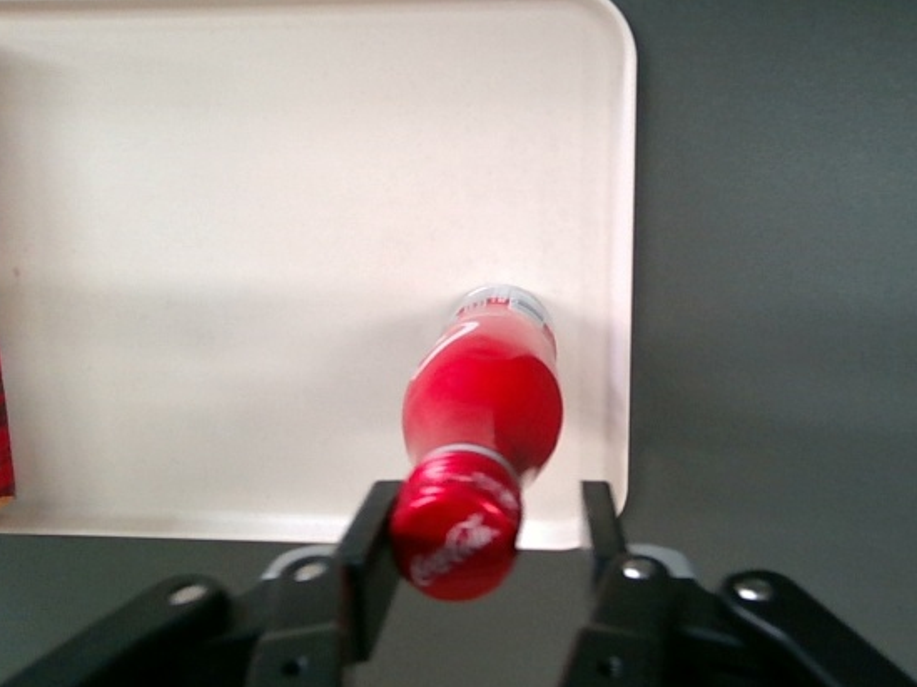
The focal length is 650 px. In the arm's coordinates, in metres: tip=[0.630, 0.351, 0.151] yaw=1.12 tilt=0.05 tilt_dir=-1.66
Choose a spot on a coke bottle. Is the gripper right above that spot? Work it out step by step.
Coke bottle: pixel (481, 402)
Going straight down, the gripper lands at: (483, 514)
Offset right in the picture ≈ -0.002 m
Offset up in the picture ≈ 0.021 m
Picture right, in the arm's axes = (cos(yaw), sin(yaw)) = (cos(1.12), sin(1.12)) = (0.436, 0.900)
Picture up, in the arm's axes = (-sin(yaw), cos(yaw)) = (-0.900, 0.436)
Move = offset right × picture right + offset up × picture up = -0.002 × (0.436, 0.900) + 0.021 × (-0.900, 0.436) = (-0.020, 0.007) m
Goal = tip + move = (0.630, 0.351) + (-0.020, 0.007) = (0.610, 0.358) m
Length of the move = √((-0.020)² + 0.007²) = 0.021 m
Lined up (within 0.02 m)? 0.021 ≥ 0.02, so no
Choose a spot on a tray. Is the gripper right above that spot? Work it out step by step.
Tray: pixel (233, 193)
Going straight down, the gripper lands at: (483, 514)
Offset right in the picture ≈ -0.137 m
Offset up in the picture ≈ 0.080 m
Picture right, in the arm's axes = (cos(yaw), sin(yaw)) = (cos(1.12), sin(1.12)) = (0.436, 0.900)
Picture up, in the arm's axes = (-sin(yaw), cos(yaw)) = (-0.900, 0.436)
Move = offset right × picture right + offset up × picture up = -0.137 × (0.436, 0.900) + 0.080 × (-0.900, 0.436) = (-0.132, -0.088) m
Goal = tip + move = (0.630, 0.351) + (-0.132, -0.088) = (0.498, 0.263) m
Length of the move = √((-0.132)² + (-0.088)²) = 0.159 m
Lined up (within 0.02 m)? 0.159 ≥ 0.02, so no
